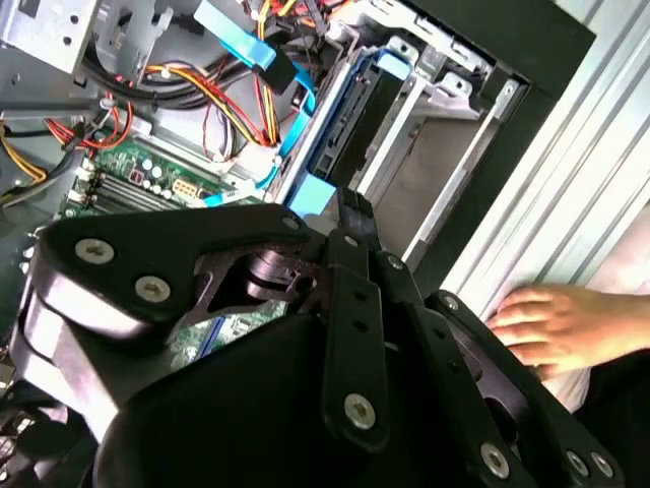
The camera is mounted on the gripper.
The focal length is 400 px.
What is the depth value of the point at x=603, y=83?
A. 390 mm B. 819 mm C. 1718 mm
A.
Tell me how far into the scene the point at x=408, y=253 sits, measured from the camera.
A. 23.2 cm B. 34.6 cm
A.
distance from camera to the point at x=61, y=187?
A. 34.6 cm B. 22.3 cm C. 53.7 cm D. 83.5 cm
A.
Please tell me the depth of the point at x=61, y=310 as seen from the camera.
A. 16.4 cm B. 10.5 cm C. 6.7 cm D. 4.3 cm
C.
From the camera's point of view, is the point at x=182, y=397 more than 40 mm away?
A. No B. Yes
B.
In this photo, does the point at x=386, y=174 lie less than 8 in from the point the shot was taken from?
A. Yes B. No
B.
